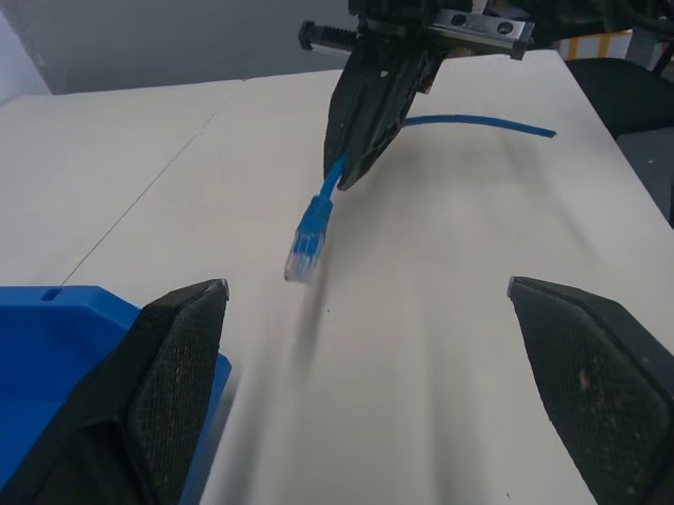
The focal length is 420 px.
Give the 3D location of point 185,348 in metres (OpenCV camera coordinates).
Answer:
(-0.028, 0.017, 0.075)

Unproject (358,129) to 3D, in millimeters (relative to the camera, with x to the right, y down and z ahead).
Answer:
(10, -57, 189)

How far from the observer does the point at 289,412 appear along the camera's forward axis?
0.647 ft

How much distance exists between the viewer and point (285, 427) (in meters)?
0.19

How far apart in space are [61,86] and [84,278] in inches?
26.38

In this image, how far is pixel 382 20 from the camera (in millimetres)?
193

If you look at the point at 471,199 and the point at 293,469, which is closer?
the point at 293,469

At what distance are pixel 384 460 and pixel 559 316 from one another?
0.403ft

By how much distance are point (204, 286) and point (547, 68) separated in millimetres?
503

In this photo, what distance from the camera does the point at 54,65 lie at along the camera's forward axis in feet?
2.44

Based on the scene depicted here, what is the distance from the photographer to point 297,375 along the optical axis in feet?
0.69

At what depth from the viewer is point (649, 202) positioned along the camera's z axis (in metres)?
0.28

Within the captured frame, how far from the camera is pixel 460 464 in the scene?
169mm

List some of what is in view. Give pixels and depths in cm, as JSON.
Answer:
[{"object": "plug", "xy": [303, 248], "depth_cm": 16.6}]

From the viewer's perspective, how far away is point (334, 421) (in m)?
0.19

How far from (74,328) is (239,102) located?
1.343 feet

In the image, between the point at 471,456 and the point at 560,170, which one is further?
the point at 560,170

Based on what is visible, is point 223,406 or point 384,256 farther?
point 384,256
